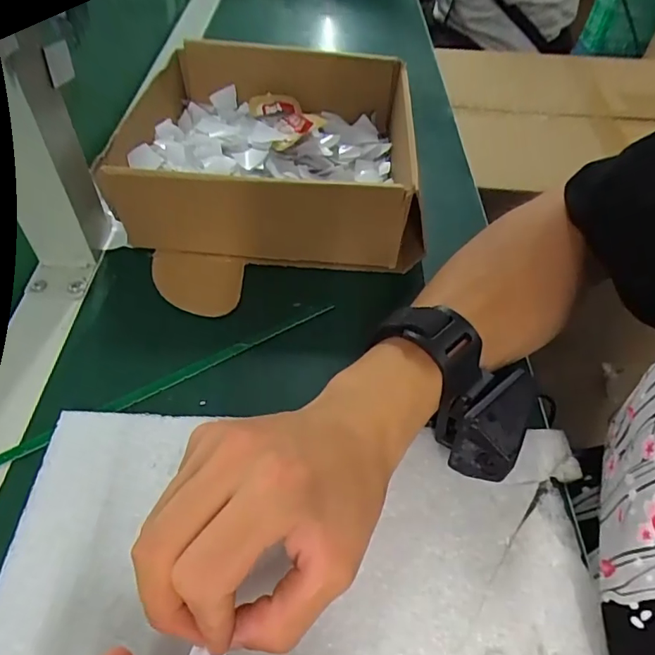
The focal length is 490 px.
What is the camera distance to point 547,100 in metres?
0.903

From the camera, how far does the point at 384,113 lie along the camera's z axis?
490mm

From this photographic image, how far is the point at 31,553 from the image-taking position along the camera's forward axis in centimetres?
22.6

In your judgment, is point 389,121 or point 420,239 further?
point 389,121

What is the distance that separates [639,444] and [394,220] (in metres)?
0.192

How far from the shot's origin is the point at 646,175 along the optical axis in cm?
26.0

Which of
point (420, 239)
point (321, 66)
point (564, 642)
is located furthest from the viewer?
point (321, 66)

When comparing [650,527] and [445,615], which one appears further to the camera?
[445,615]

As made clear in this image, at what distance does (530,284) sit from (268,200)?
0.169 m

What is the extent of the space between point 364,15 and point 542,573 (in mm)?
791

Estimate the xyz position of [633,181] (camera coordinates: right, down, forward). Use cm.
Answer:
(16.5, -7.9, 26.6)

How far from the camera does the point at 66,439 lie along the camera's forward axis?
0.851ft

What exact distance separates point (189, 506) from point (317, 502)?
0.044 m

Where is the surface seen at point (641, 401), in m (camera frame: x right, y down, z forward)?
(0.140, 0.033, 0.218)

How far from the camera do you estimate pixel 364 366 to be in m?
0.254

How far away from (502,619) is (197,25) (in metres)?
1.016

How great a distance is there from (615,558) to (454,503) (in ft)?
0.241

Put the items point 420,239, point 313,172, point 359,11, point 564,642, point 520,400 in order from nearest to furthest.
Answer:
point 564,642
point 520,400
point 420,239
point 313,172
point 359,11

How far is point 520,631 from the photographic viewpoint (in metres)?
0.217

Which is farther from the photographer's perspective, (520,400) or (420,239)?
(420,239)

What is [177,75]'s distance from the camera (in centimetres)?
44.6

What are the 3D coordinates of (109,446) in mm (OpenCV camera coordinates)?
(-116, 63, 261)

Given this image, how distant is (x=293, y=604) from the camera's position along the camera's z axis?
0.178 m
